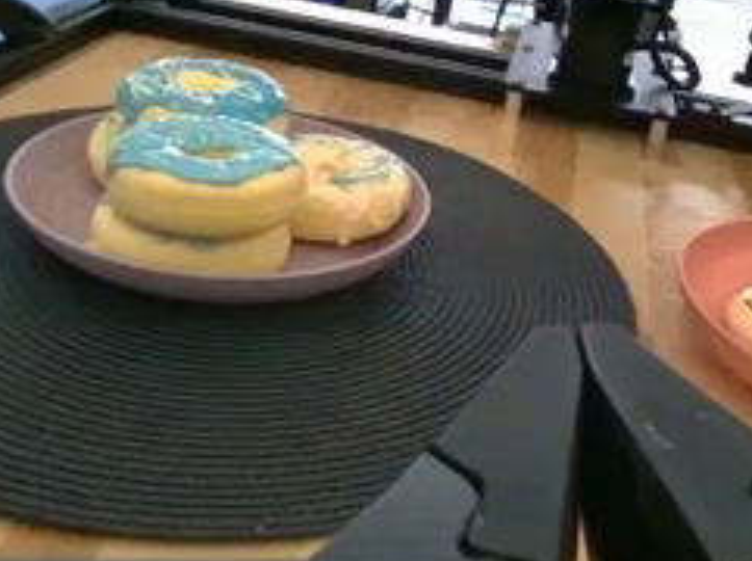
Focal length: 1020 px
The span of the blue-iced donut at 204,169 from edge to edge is 8.0 centimeters.
